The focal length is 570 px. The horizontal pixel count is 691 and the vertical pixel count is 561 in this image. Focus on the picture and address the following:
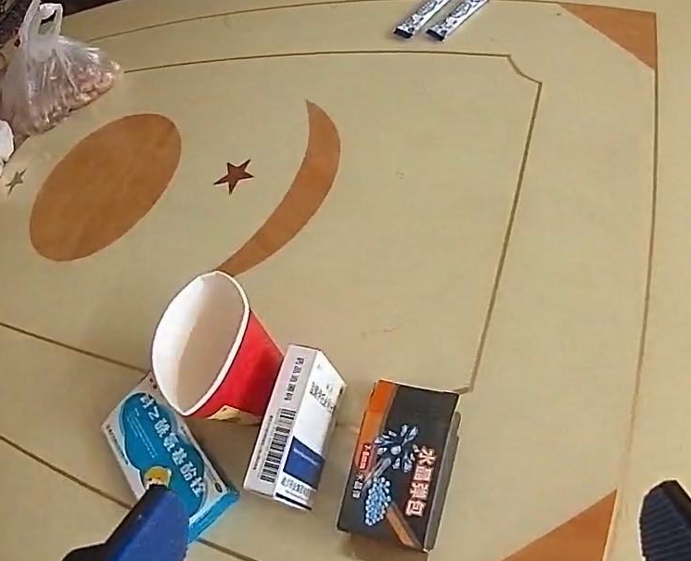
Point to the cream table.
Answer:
[605,278]

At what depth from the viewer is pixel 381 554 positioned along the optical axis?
0.995 feet

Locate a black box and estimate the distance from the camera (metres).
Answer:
(406, 466), 0.299 metres

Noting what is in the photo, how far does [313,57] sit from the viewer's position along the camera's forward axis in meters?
0.563

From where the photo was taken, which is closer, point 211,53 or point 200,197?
point 200,197

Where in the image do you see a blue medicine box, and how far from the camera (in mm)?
(168, 454), 353 mm

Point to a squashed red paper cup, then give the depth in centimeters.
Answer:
(221, 351), 31.3 centimeters

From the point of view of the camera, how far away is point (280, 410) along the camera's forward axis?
30.2cm

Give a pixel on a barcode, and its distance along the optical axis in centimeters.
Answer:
[275, 451], 29.0 centimeters

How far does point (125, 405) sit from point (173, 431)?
50 millimetres

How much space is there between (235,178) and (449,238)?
0.209 m

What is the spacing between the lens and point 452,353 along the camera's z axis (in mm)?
355

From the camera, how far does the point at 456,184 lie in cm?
42.4

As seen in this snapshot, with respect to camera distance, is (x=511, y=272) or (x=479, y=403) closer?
(x=479, y=403)

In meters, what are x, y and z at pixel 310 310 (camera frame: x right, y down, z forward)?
(-0.025, 0.021, 0.404)

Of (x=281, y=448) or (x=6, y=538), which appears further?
(x=6, y=538)

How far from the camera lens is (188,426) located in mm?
386

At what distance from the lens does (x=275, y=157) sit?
1.634 ft

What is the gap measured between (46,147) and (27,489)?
0.442 m

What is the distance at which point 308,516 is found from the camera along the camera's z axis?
328 millimetres

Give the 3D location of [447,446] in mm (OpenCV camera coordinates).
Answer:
(55, 91, 300)

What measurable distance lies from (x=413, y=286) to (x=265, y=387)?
0.403ft
